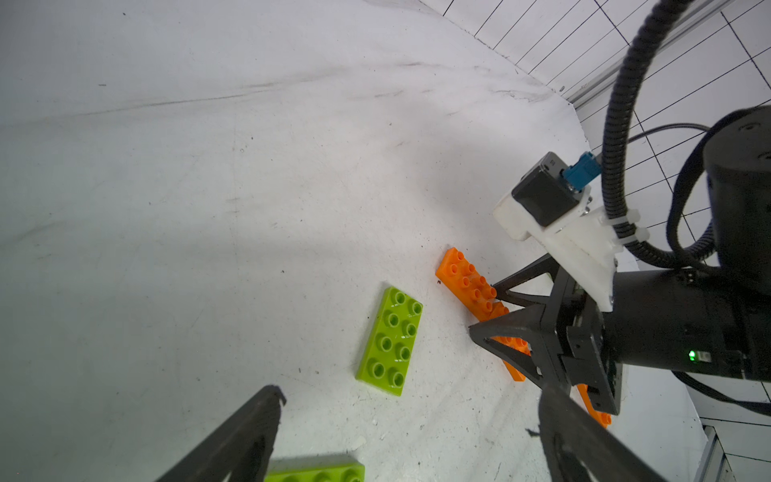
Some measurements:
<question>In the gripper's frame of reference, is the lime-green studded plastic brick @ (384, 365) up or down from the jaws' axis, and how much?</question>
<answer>Down: 5.8 centimetres</answer>
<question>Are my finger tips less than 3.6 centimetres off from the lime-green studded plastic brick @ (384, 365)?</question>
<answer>Nope</answer>
